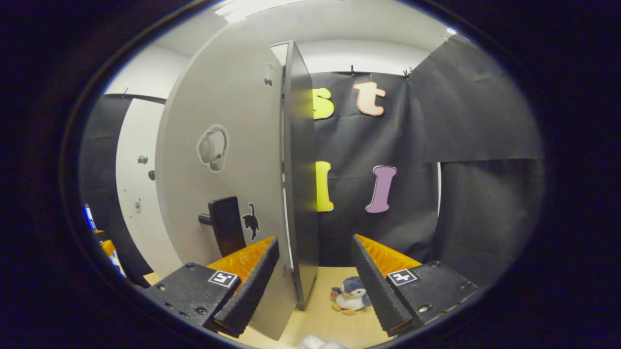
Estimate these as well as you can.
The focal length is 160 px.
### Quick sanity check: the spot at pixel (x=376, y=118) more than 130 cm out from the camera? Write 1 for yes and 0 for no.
0

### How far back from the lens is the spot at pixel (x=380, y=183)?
74.2 cm

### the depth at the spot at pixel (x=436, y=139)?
54.6 cm

